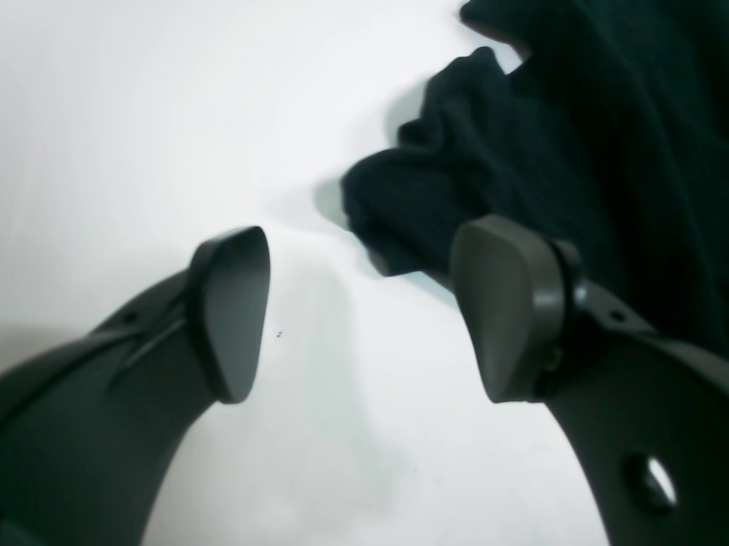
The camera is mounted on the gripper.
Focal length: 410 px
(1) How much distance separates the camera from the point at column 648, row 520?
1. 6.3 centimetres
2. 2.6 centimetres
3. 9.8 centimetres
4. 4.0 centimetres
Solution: 1
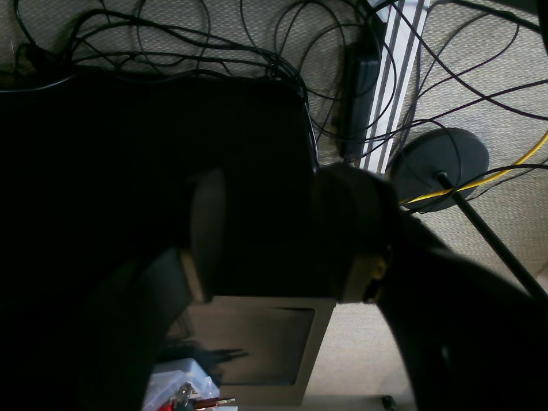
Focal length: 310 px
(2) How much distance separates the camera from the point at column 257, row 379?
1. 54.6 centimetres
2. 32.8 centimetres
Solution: 2
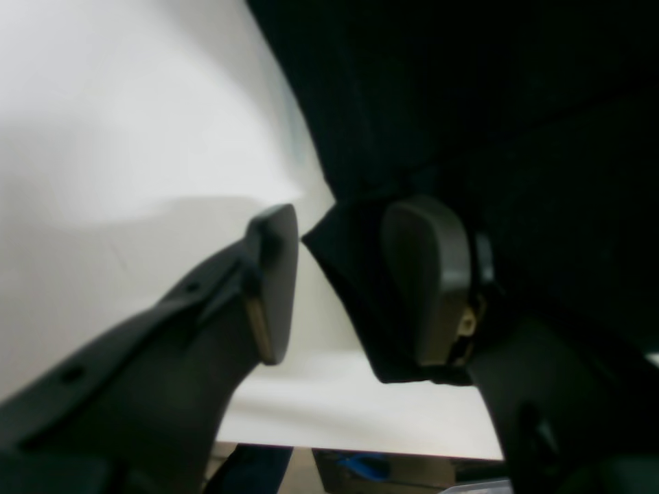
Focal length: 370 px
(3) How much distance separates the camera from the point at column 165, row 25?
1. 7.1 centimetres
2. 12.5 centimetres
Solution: 2
